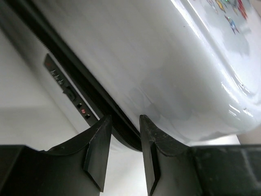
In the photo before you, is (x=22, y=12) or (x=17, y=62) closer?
(x=22, y=12)

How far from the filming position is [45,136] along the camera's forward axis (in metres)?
0.218

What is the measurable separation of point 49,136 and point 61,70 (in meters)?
0.105

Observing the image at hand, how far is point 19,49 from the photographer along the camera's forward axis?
232 millimetres

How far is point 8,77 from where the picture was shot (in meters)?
0.218

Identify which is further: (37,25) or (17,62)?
(17,62)

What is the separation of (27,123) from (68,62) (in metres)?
0.118

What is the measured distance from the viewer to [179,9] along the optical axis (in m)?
0.100

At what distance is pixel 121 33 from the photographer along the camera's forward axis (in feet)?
0.387

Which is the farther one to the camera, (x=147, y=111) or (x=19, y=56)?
(x=19, y=56)

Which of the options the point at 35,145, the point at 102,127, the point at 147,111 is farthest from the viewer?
the point at 35,145

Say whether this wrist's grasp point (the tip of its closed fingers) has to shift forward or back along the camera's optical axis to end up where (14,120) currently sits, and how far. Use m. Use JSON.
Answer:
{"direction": "forward", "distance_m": 0.054}

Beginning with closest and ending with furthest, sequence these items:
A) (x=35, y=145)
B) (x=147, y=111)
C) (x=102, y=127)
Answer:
(x=102, y=127), (x=147, y=111), (x=35, y=145)

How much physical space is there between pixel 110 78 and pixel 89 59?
26 mm

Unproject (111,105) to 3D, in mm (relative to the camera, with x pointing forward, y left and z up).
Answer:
(155, 19, -5)

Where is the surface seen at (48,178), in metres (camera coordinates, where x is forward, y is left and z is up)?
(0.046, 0.024, -0.023)

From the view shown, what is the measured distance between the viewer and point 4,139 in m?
0.191

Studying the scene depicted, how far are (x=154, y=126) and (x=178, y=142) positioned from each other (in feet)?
0.095

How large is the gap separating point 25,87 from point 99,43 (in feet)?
0.522

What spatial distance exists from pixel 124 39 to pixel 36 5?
99mm

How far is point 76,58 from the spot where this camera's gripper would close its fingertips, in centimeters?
7.2

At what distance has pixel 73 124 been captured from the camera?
240mm

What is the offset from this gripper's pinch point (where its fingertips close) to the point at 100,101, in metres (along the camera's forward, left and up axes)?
(0.005, 0.024, 0.015)

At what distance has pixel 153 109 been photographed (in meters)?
0.140

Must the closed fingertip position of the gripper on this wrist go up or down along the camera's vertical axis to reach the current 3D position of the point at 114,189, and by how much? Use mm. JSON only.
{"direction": "down", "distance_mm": 123}

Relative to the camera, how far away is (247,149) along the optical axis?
3.3 cm

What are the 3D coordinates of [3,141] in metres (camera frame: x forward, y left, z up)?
(0.190, 0.154, -0.050)
